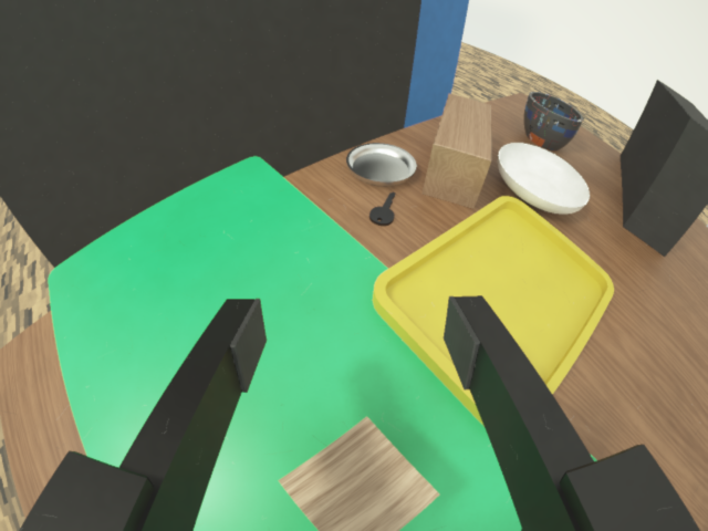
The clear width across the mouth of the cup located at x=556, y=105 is 7.2 cm.
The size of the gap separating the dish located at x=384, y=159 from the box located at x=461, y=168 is 1.1 cm.
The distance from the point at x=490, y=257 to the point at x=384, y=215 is 9.0 cm.
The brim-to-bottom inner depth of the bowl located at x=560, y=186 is 2.3 cm.
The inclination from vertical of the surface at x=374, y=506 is 90 degrees.
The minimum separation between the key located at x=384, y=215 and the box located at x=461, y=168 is 2.4 cm.
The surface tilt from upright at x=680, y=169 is 0 degrees.
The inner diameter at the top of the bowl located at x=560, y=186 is 10.2 cm.
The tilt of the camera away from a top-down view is 38 degrees.
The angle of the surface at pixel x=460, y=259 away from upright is 90 degrees.
